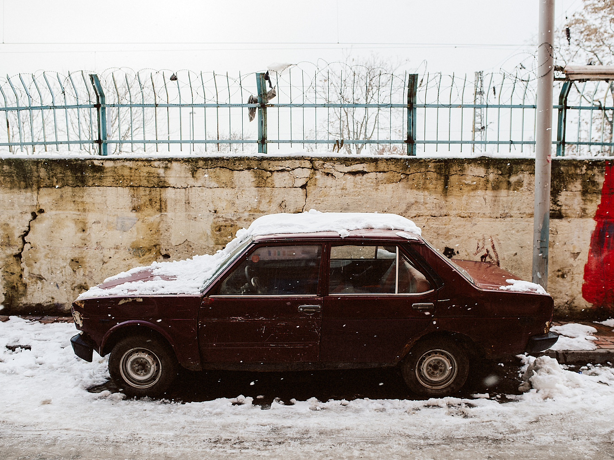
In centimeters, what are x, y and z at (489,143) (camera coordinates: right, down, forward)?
(271, -128, 533)

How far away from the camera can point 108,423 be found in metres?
2.93

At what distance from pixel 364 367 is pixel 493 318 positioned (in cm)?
120

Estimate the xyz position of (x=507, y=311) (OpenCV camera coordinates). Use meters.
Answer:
(1.74, 0.71, 3.12)

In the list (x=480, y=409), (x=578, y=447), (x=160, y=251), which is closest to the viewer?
(x=578, y=447)

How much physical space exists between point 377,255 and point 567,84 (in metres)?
4.42

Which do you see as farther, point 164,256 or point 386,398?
point 164,256

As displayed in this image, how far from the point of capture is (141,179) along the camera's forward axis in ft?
18.2

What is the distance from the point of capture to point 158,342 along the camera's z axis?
325cm

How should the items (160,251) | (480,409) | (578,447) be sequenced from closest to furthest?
(578,447)
(480,409)
(160,251)

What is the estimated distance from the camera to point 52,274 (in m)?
5.69

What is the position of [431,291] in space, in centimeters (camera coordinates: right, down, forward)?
(108, 54, 314)

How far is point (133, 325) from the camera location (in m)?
3.23

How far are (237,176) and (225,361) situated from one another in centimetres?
299

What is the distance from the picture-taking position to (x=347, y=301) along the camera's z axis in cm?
313

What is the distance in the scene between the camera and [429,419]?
2.89 metres

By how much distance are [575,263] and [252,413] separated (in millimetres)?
5069

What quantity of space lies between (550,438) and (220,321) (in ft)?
8.78

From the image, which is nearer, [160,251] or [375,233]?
[375,233]

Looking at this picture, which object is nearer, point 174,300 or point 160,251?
point 174,300

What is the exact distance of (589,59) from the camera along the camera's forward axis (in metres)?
13.4

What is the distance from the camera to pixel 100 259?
5.65 metres

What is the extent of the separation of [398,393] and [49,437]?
2.78 metres
